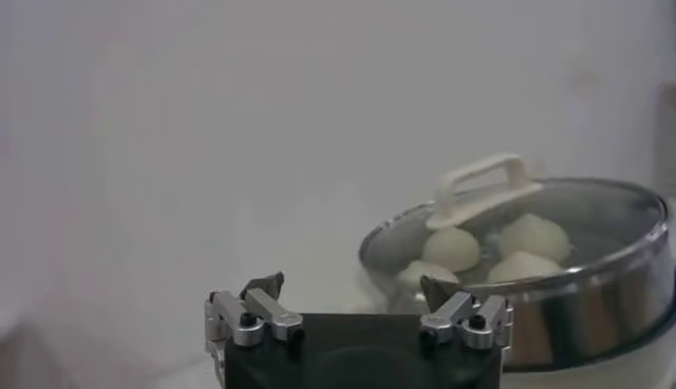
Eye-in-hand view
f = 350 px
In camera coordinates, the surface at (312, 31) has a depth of 66.2 centimetres.
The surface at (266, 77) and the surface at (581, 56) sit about 65.2 centimetres from each other.
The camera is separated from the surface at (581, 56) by 72.1 centimetres.
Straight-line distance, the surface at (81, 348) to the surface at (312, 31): 75.2 centimetres.
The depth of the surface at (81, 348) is 66.1 centimetres.
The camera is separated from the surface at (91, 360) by 66.8 centimetres.
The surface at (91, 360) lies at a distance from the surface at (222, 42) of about 65.9 centimetres.
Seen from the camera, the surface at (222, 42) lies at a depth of 63.9 centimetres.
